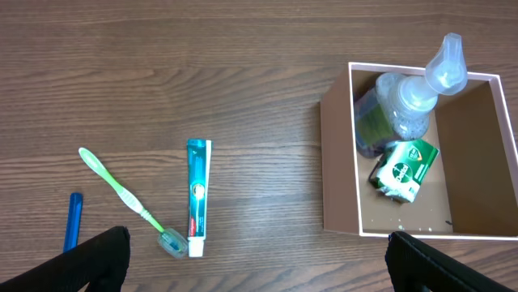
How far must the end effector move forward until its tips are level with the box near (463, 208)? 20.4 cm
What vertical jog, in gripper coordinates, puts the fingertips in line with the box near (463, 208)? 15.2 cm down
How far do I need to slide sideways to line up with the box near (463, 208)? 27.0 cm to the right
